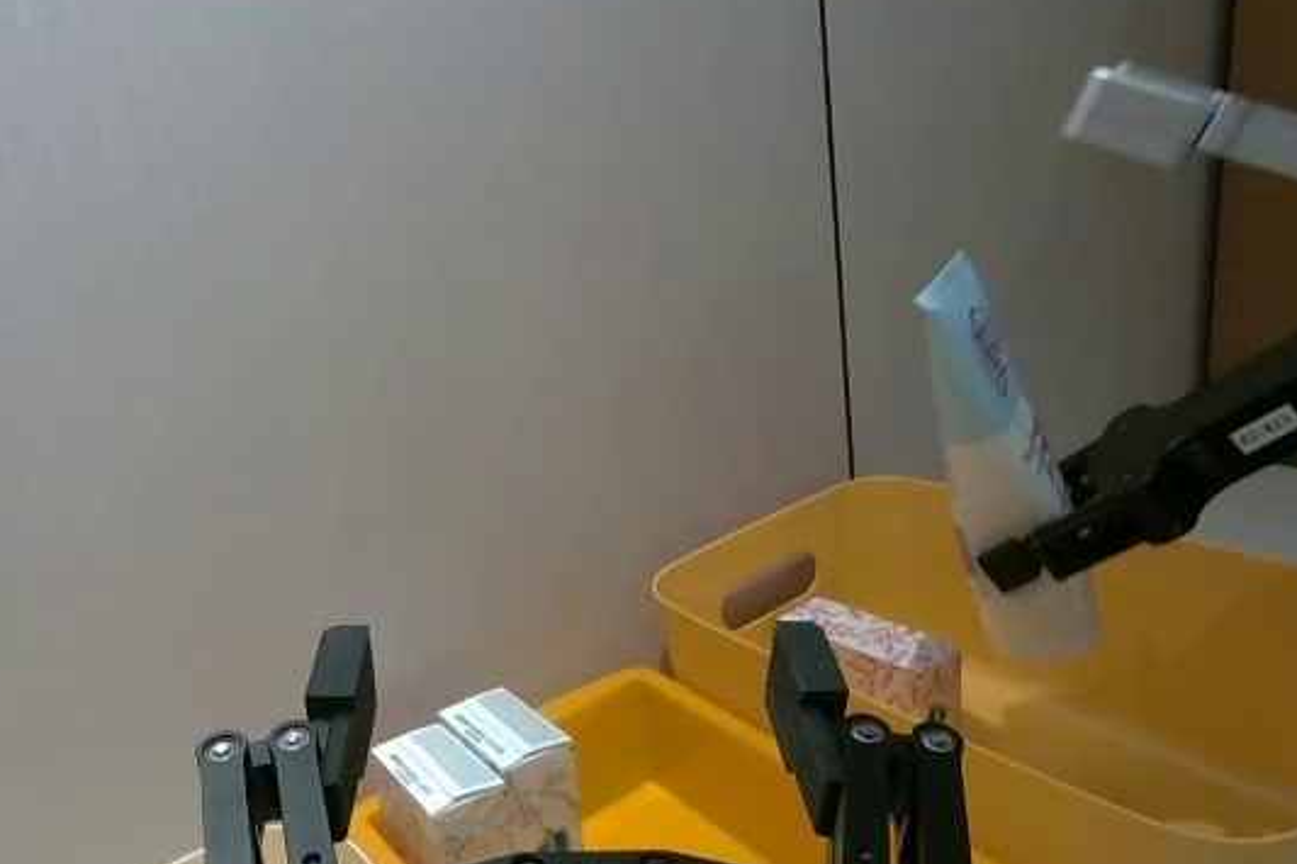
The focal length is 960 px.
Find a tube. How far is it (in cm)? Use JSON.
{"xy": [1006, 475], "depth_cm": 38.4}
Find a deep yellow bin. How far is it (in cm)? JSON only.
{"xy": [1144, 772], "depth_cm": 48.8}
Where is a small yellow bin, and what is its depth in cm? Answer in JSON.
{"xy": [680, 777], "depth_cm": 50.6}
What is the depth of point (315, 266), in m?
0.397
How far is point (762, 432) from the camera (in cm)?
56.2
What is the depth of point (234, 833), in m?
0.143
